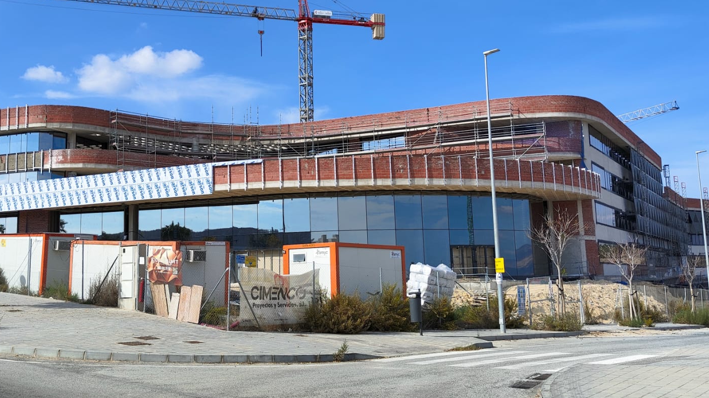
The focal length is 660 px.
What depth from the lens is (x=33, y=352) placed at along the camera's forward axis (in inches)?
501

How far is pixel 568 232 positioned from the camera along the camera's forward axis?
47.6 m

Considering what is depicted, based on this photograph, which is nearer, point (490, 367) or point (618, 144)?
point (490, 367)

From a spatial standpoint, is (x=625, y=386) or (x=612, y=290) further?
(x=612, y=290)

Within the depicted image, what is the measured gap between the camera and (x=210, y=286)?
72.1 ft

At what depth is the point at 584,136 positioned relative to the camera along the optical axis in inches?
1987

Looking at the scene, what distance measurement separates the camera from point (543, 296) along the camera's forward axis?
3475cm

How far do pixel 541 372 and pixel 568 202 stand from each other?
38.8 m

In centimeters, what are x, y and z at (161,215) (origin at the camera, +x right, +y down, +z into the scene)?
(-1350, 118, 4553)

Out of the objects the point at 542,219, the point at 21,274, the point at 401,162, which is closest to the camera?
the point at 21,274

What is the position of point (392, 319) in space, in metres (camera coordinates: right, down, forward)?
(1.15, 3.71, 20.73)

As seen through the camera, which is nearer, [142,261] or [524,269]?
[142,261]

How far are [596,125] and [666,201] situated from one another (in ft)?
105

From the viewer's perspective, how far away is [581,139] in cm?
5019

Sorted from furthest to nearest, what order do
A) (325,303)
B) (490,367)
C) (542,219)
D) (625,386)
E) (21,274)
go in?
(542,219) → (21,274) → (325,303) → (490,367) → (625,386)

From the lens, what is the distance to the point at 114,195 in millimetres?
43392

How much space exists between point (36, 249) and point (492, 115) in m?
33.2

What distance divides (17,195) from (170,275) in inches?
1312

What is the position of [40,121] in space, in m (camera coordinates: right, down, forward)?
(-23.76, -5.83, 48.24)

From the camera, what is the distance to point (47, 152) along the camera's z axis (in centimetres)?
4867

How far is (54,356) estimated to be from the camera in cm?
1259

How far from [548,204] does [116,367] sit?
41.8 m

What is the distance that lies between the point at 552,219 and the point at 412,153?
1083 centimetres
